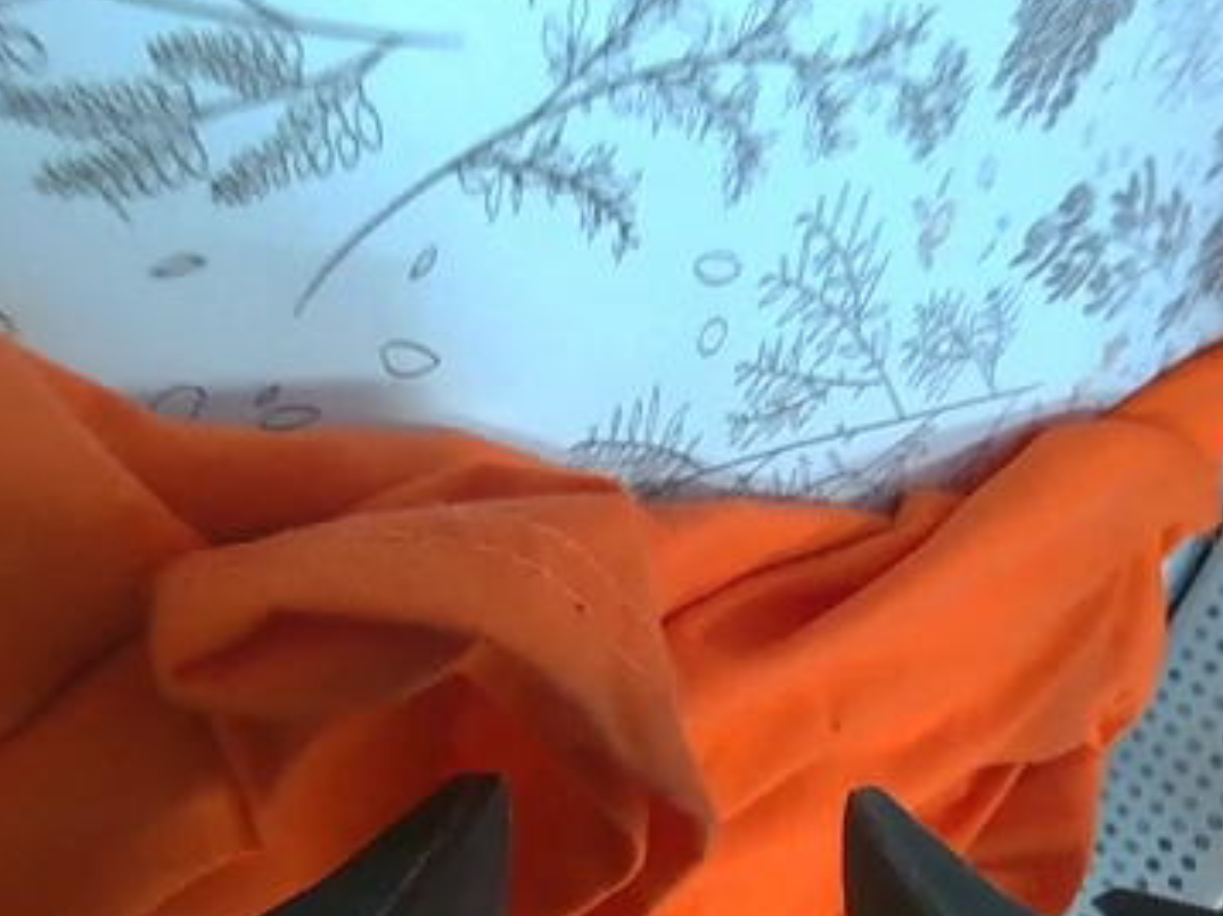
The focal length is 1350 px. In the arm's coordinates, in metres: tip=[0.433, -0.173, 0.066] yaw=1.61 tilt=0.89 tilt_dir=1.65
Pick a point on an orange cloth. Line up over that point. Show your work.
Orange cloth: pixel (15, 675)
Where the gripper would land: (642, 791)
Offset right in the picture ≈ -0.045 m
Offset up in the picture ≈ 0.038 m
Picture right, in the arm's axes = (cos(yaw), sin(yaw)) = (cos(1.61), sin(1.61)) = (-0.039, 0.999)
Picture up, in the arm's axes = (-sin(yaw), cos(yaw)) = (-0.999, -0.039)
Move = offset right × picture right + offset up × picture up = -0.045 × (-0.039, 0.999) + 0.038 × (-0.999, -0.039) = (-0.036, -0.046) m
Goal = tip + move = (0.433, -0.173) + (-0.036, -0.046) = (0.397, -0.219) m
Length of the move = √((-0.036)² + (-0.046)²) = 0.058 m
Lined up before the move (within 0.02 m)? 0.058 ≥ 0.02, so no
